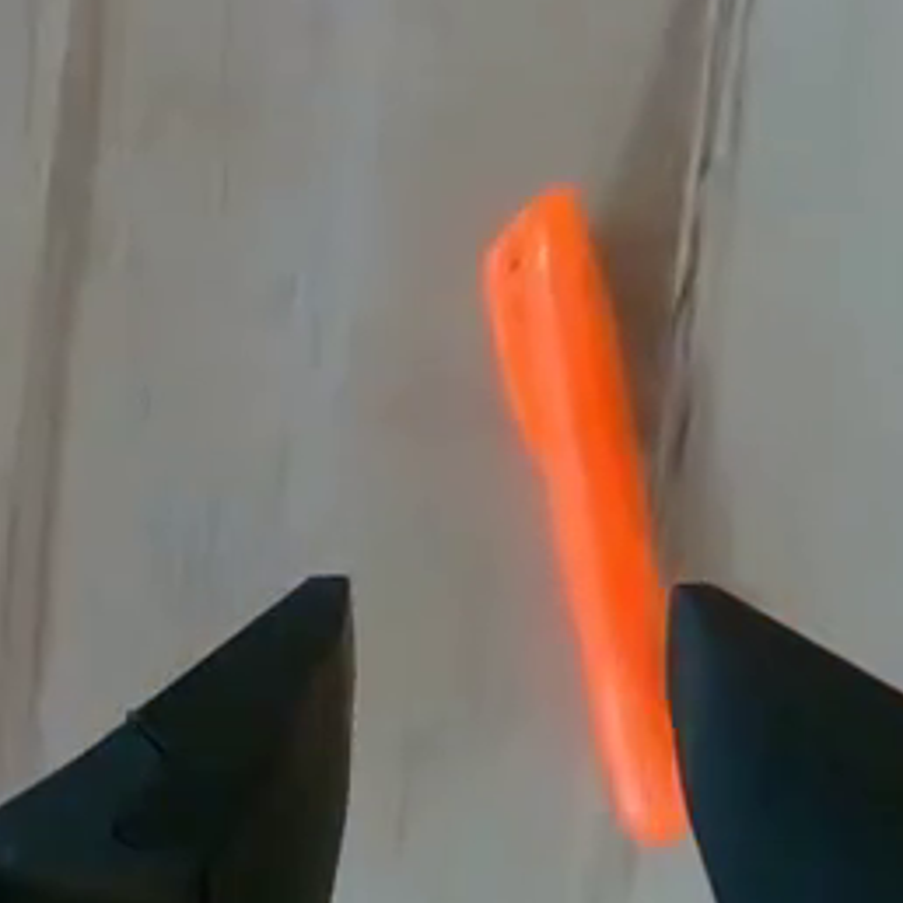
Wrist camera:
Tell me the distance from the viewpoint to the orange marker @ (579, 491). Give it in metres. 0.136 metres
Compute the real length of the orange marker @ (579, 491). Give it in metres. 0.081 metres
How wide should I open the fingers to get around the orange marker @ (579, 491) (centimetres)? 1.3 centimetres
